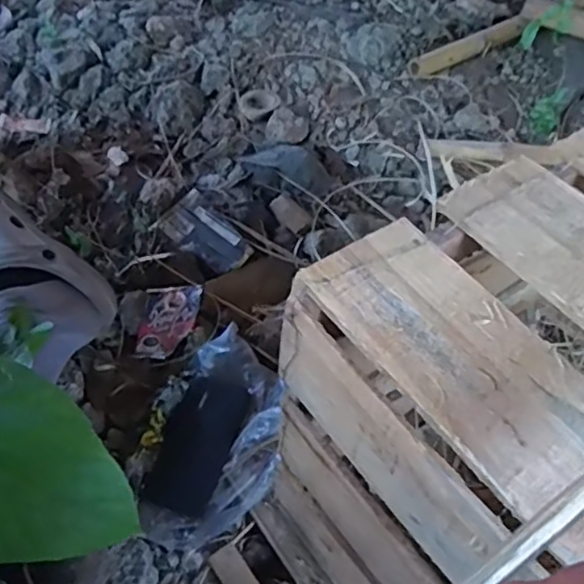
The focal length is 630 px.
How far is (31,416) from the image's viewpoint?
36.6 centimetres

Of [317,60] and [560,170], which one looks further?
[317,60]

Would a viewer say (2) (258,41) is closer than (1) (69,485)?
No

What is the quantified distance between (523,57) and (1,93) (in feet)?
2.988

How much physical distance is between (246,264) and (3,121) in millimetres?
483

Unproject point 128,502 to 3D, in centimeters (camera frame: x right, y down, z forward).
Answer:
(-10.9, 14.0, 40.4)

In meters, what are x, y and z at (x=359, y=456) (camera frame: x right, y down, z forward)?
(0.046, 0.114, 0.428)

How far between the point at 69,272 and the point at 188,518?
330 millimetres

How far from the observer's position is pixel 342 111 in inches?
43.73

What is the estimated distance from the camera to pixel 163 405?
72.5 cm

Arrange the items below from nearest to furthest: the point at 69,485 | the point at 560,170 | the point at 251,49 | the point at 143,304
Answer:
the point at 69,485, the point at 560,170, the point at 143,304, the point at 251,49

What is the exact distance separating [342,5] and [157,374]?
2.767 ft

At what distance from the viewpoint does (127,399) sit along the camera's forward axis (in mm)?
759

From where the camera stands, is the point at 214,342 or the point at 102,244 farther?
the point at 102,244

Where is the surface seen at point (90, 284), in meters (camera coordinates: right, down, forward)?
(-0.250, -0.008, 0.777)

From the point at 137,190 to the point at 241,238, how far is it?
7.72 inches

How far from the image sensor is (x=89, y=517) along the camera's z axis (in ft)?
1.267

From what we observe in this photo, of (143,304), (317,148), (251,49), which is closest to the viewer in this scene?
(143,304)

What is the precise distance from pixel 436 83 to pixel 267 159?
0.359 metres

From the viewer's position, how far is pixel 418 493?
38.1 cm

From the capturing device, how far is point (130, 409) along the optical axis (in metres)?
0.756

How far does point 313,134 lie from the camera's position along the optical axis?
1.067 m

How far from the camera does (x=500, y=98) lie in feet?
3.724
